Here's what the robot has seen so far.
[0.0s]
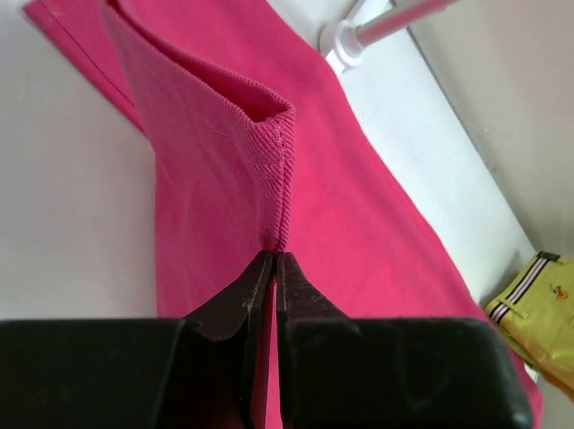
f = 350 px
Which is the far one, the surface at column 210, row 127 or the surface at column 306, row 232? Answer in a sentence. As for the surface at column 210, row 127 and the surface at column 306, row 232, the farther away is the surface at column 306, row 232.
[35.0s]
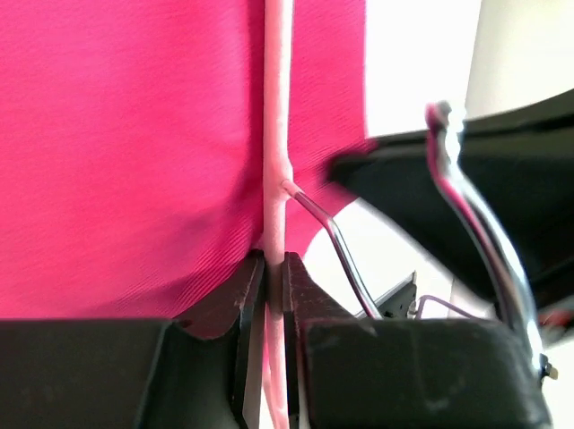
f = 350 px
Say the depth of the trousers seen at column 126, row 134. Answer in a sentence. Looking through the camera, the trousers seen at column 126, row 134 are about 0.112 meters away.
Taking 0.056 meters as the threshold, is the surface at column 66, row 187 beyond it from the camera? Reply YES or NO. YES
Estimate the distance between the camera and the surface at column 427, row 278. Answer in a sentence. The estimated depth of the surface at column 427, row 278 from the camera is 0.513 meters.
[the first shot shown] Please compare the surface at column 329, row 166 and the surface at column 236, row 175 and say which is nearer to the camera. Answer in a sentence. Of the surface at column 329, row 166 and the surface at column 236, row 175, the lower depth value goes to the surface at column 236, row 175.
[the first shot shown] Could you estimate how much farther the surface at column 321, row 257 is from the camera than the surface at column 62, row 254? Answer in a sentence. The camera's distance to the surface at column 321, row 257 is greater than its distance to the surface at column 62, row 254 by 0.142 meters.
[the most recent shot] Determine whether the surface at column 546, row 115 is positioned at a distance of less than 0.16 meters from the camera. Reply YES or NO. YES
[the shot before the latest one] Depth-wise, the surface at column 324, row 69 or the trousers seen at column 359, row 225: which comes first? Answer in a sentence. In the comparison between the surface at column 324, row 69 and the trousers seen at column 359, row 225, the closer to the camera is the surface at column 324, row 69.
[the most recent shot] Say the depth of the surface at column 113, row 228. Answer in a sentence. The range from the camera to the surface at column 113, row 228 is 0.115 meters.
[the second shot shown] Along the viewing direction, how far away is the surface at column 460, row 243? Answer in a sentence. Looking through the camera, the surface at column 460, row 243 is about 0.135 meters away.
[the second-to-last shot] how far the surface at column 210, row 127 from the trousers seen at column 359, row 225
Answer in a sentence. The straight-line distance between the surface at column 210, row 127 and the trousers seen at column 359, row 225 is 0.326 meters.
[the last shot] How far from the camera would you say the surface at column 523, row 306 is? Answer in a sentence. From where the picture was taken, the surface at column 523, row 306 is about 0.119 meters away.
